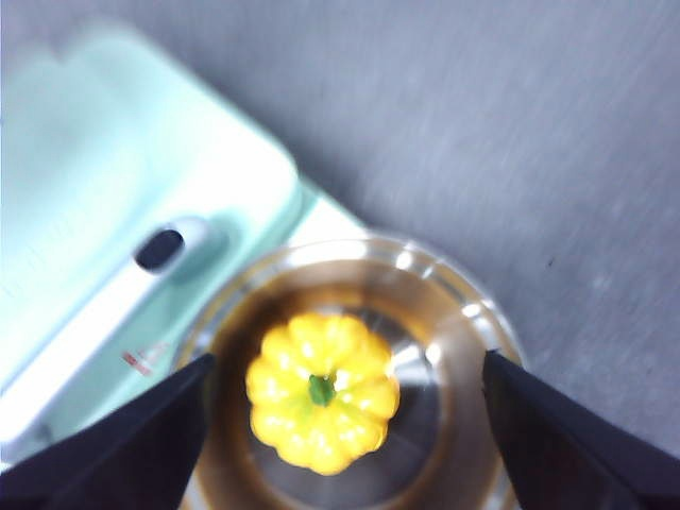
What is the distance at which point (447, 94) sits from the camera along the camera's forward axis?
15.57 inches

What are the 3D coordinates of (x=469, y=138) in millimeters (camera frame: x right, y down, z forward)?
(97, -93, 387)

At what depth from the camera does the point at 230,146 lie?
0.913 feet

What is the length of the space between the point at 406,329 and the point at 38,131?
236 millimetres

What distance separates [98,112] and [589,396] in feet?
1.224

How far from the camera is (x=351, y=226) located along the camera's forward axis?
0.999ft

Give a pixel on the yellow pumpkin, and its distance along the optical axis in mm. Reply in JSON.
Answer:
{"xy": [321, 392], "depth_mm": 230}

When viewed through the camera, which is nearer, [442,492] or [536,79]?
[442,492]

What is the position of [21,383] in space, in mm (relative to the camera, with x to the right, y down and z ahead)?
(-141, 56, 208)

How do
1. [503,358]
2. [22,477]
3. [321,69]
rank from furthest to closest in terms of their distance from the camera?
1. [321,69]
2. [503,358]
3. [22,477]

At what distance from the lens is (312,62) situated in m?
0.395

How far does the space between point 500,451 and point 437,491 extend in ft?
0.501

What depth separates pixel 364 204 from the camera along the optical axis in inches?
14.52

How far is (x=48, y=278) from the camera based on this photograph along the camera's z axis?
0.838 ft

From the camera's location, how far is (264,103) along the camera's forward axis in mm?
384

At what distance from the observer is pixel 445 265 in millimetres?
210

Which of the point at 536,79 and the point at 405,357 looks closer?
the point at 405,357

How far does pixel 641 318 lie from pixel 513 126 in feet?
0.580
